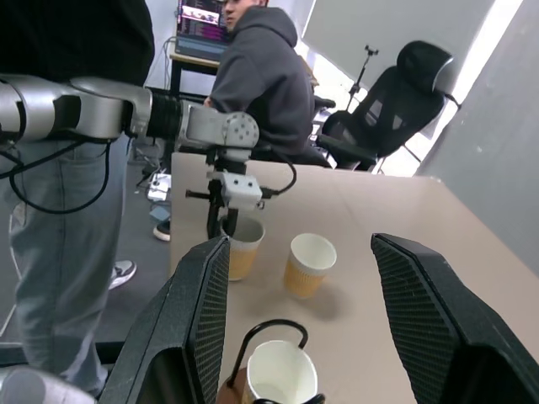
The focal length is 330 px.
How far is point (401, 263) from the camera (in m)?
0.084
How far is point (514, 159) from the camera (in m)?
0.912
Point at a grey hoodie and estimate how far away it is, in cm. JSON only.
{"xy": [263, 82], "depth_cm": 100.8}
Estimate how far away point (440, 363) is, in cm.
6.6
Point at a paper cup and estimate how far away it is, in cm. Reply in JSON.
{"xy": [313, 256], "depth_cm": 50.4}
